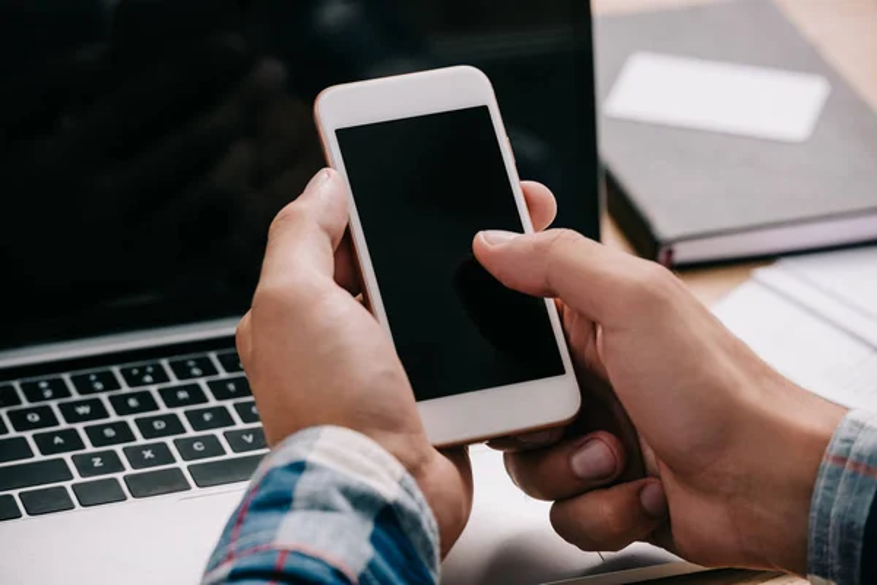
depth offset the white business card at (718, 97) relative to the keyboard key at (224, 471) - 16 cm
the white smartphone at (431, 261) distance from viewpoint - 49 cm
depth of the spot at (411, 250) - 49 cm
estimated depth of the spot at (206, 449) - 52 cm
